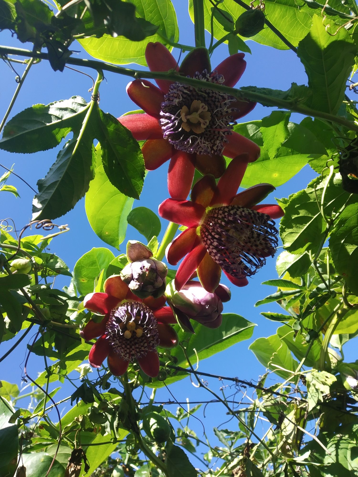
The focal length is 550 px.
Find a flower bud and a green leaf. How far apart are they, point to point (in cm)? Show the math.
Flower bud: at (199, 302), depth ≈ 41.0 cm
Green leaf: at (209, 342), depth ≈ 55.9 cm
Difference in the image plane ≈ 6.1 cm
Depth difference = 55.9 - 41.0 = 14.9 cm
Straight-line distance = √(difference in the image plane² + depth difference²) = √(6.1² + 14.9²) = 16.1 cm
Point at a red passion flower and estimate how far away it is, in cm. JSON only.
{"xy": [188, 116], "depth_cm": 39.7}
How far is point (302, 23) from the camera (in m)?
0.52
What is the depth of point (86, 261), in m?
0.54
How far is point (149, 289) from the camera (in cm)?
40.3
